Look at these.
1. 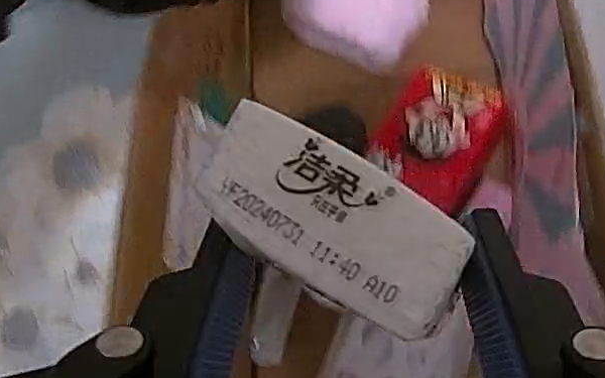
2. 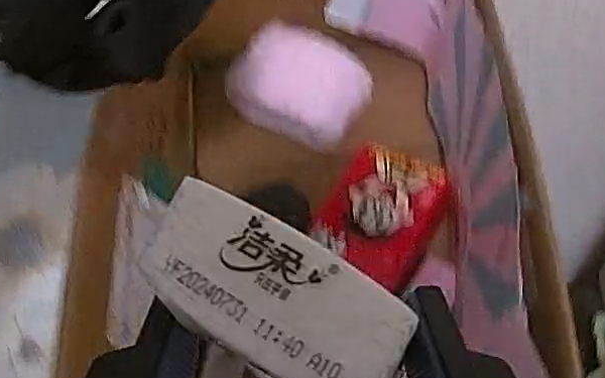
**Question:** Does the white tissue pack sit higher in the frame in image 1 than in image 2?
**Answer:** Yes

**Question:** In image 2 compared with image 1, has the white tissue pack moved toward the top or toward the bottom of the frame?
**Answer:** Toward the bottom

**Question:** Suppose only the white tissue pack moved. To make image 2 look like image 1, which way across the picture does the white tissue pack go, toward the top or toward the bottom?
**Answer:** Toward the top

